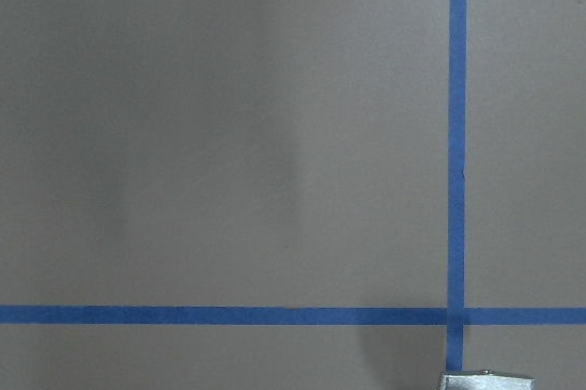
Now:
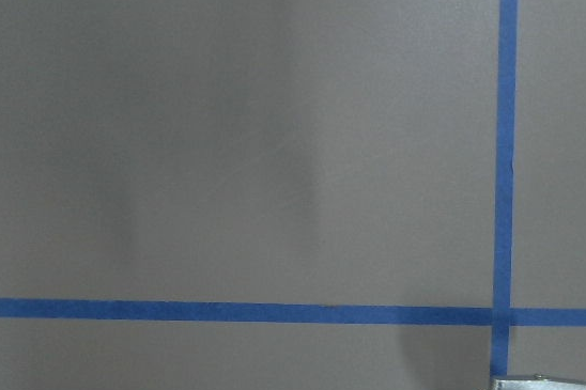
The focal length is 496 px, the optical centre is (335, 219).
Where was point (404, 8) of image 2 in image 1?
[359, 25]
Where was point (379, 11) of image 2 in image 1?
[335, 28]
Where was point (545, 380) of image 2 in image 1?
[490, 375]
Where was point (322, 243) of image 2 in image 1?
[284, 248]
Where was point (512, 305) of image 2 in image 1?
[466, 305]
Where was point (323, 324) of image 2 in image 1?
[286, 326]
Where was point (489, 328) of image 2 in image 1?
[444, 327]
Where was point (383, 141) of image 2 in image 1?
[341, 151]
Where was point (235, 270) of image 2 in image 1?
[201, 276]
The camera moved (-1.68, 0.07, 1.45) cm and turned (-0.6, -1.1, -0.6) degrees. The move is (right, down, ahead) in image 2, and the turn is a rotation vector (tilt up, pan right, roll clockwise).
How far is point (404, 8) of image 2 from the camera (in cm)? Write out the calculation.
In image 1: (359, 25)
Lens distortion: small
With the camera's turn undone = (359, 25) rotated by (0.6, 1.1, 0.6) degrees = (371, 19)
Parallax in x = 371 - 404 = -33 px
Pixels from centre = 371 - 335 = 36 px
Depth = (focal length * move right - pixels from centre * move ahead) / parallax = (496 * (-1.68) - 36 * 1.45) / (-33) = (-833.28 - 52.2) / (-33) = -885.48 / (-33) = 26.8 cm
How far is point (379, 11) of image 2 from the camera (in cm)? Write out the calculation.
In image 1: (335, 28)
Lens distortion: small
With the camera's turn undone = (335, 28) rotated by (0.6, 1.1, 0.6) degrees = (347, 22)
Parallax in x = 347 - 379 = -32 px
Pixels from centre = 347 - 335 = 12 px
Depth = (focal length * move right - pixels from centre * move ahead) / parallax = (496 * (-1.68) - 12 * 1.45) / (-32) = (-833.28 - 17.4) / (-32) = -850.68 / (-32) = 26.6 cm
